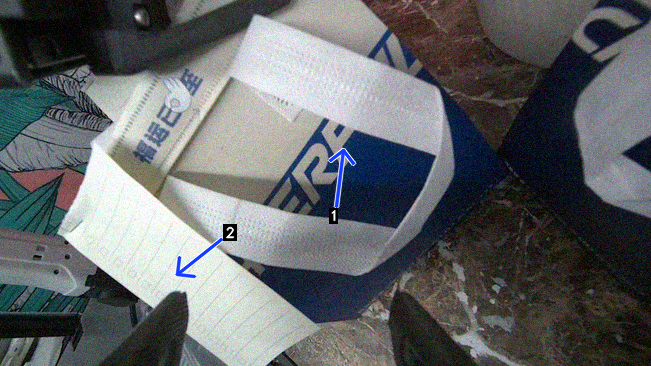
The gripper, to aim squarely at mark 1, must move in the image up.
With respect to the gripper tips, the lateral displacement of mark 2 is 5.9 cm left.
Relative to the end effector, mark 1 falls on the right.
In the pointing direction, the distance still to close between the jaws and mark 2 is 3.5 cm.
